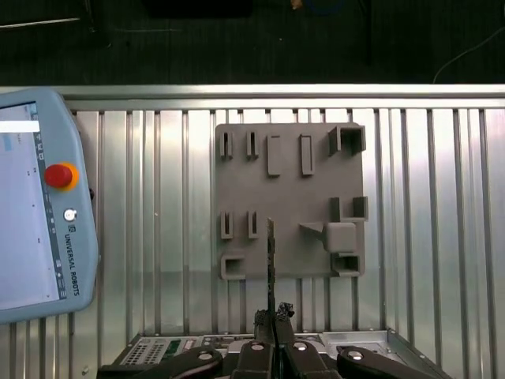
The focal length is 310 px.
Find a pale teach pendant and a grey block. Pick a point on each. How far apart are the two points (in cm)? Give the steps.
Pale teach pendant: at (39, 205), depth ≈ 40.1 cm
Grey block: at (288, 201), depth ≈ 43.8 cm
Difference across the image ≈ 32.6 cm
Depth difference = 43.8 - 40.1 = 3.7 cm
Distance = √(difference across the image² + depth difference²) = √(32.6² + 3.7²) = 32.8 cm
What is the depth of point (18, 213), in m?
0.402
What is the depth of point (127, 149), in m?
0.443
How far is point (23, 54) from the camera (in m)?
1.245
